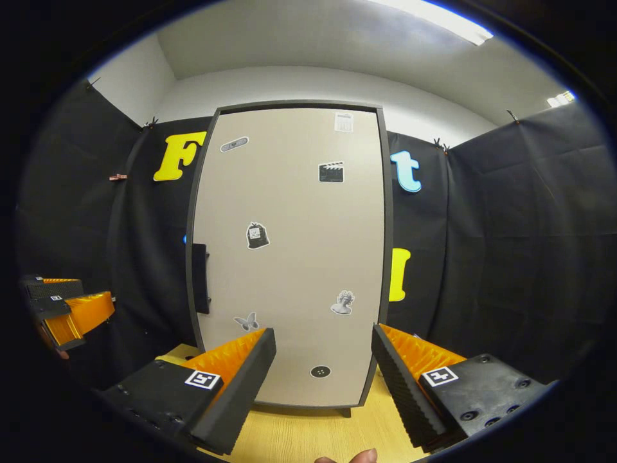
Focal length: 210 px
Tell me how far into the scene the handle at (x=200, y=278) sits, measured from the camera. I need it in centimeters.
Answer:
Looks like 30.8 centimeters.
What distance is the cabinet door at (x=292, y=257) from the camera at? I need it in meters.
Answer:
0.317 meters, roughly.
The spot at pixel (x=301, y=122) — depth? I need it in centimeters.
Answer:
About 33.0 centimeters.
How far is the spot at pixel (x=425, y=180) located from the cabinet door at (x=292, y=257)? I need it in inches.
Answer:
The distance is about 32.9 inches.
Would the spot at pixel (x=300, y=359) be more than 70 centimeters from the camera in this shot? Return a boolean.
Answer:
false
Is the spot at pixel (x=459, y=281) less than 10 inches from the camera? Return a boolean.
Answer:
false
